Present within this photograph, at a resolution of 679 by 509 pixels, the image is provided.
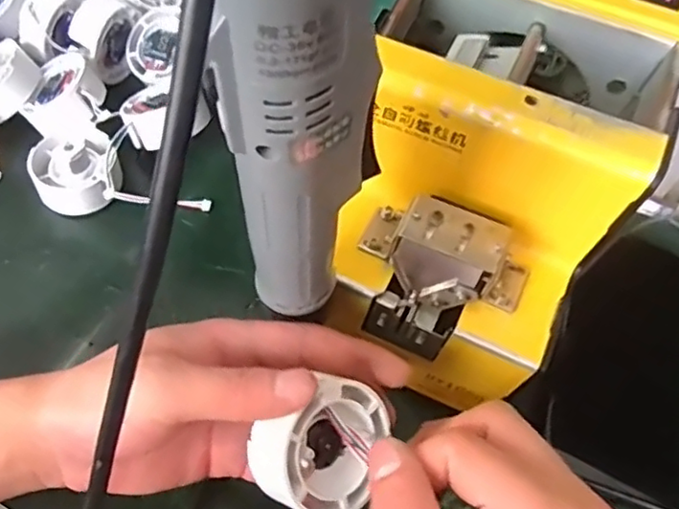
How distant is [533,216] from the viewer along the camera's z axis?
29.1 centimetres

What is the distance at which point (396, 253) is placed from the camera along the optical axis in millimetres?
288

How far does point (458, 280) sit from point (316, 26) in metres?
0.165

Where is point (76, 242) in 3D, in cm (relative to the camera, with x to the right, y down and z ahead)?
(-16.5, -0.7, 36.9)

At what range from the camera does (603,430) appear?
1.137 feet

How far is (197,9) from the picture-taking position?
0.341 ft

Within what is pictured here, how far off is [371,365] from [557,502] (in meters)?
0.080

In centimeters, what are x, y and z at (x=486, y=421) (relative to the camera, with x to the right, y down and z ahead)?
(5.3, 6.4, 24.0)

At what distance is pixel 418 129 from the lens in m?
0.277

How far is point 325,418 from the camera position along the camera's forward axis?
0.794 ft

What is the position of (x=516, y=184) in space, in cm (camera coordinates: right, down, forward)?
(7.2, -2.8, 28.3)

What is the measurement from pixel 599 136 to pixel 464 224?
0.191ft

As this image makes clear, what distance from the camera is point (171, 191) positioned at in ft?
0.385

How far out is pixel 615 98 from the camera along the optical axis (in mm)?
330

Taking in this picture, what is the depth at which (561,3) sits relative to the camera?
0.313 metres
